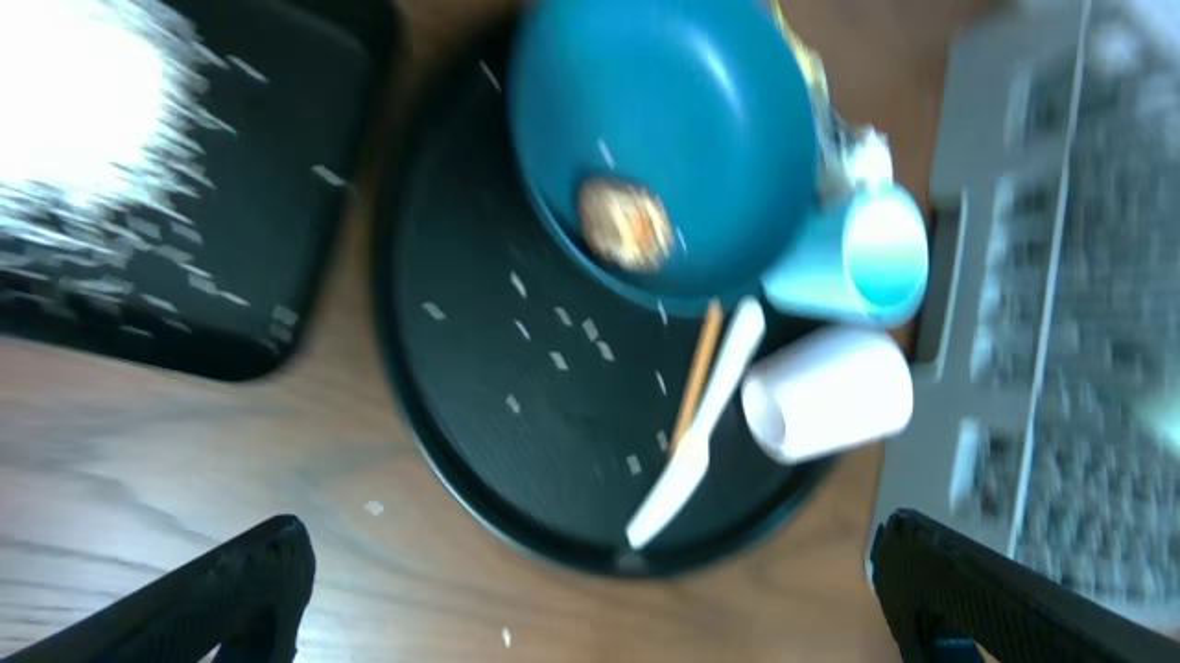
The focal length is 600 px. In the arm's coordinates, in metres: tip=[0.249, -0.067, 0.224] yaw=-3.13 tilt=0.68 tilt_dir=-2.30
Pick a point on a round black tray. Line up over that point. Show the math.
Round black tray: at (535, 466)
Going straight down, the gripper lands at: (369, 407)
Gap right in the picture: about 0.090 m
Gap up in the picture: about -0.037 m
Picture right, in the arm's axes = (cos(yaw), sin(yaw)) = (cos(-3.13), sin(-3.13)) = (-1.000, -0.012)
Picture up, in the arm's axes = (-sin(yaw), cos(yaw)) = (0.012, -1.000)
Move = gap right * picture right + gap up * picture up = 0.090 * (-1.000, -0.012) + (-0.037) * (0.012, -1.000) = (-0.090, 0.036) m
New position = tip + move = (0.249, -0.067) + (-0.090, 0.036) = (0.159, -0.031) m
Distance to move = sqrt((-0.090)^2 + 0.036^2) = 0.097 m
Lined up to begin with (within 0.02 m)? 0.097 >= 0.02, so no
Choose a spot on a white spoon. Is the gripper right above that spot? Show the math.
White spoon: at (686, 468)
Going straight down, the gripper lands at: (369, 407)
Gap right in the picture: about 0.190 m
Gap up in the picture: about -0.046 m
Picture right, in the arm's axes = (cos(yaw), sin(yaw)) = (cos(-3.13), sin(-3.13)) = (-1.000, -0.012)
Picture up, in the arm's axes = (-sin(yaw), cos(yaw)) = (0.012, -1.000)
Move = gap right * picture right + gap up * picture up = 0.190 * (-1.000, -0.012) + (-0.046) * (0.012, -1.000) = (-0.191, 0.044) m
New position = tip + move = (0.249, -0.067) + (-0.191, 0.044) = (0.058, -0.023) m
Distance to move = sqrt((-0.191)^2 + 0.044^2) = 0.196 m
Lined up (within 0.02 m)? 0.196 >= 0.02, so no
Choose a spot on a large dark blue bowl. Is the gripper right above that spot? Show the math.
Large dark blue bowl: at (657, 89)
Going straight down, the gripper lands at: (369, 407)
Gap right in the picture: about 0.164 m
Gap up in the picture: about 0.192 m
Picture right, in the arm's axes = (cos(yaw), sin(yaw)) = (cos(-3.13), sin(-3.13)) = (-1.000, -0.012)
Picture up, in the arm's axes = (-sin(yaw), cos(yaw)) = (0.012, -1.000)
Move = gap right * picture right + gap up * picture up = 0.164 * (-1.000, -0.012) + 0.192 * (0.012, -1.000) = (-0.162, -0.194) m
New position = tip + move = (0.249, -0.067) + (-0.162, -0.194) = (0.087, -0.261) m
Distance to move = sqrt((-0.162)^2 + (-0.194)^2) = 0.253 m
Lined up (within 0.02 m)? 0.253 >= 0.02, so no
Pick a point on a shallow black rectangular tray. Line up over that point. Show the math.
Shallow black rectangular tray: at (318, 45)
Going straight down, the gripper lands at: (369, 407)
Gap right in the picture: about -0.027 m
Gap up in the picture: about 0.177 m
Picture right, in the arm's axes = (cos(yaw), sin(yaw)) = (cos(-3.13), sin(-3.13)) = (-1.000, -0.012)
Picture up, in the arm's axes = (-sin(yaw), cos(yaw)) = (0.012, -1.000)
Move = gap right * picture right + gap up * picture up = -0.027 * (-1.000, -0.012) + 0.177 * (0.012, -1.000) = (0.029, -0.177) m
New position = tip + move = (0.249, -0.067) + (0.029, -0.177) = (0.278, -0.244) m
Distance to move = sqrt(0.029^2 + (-0.177)^2) = 0.179 m
Lined up to begin with (within 0.02 m)? 0.179 >= 0.02, so no
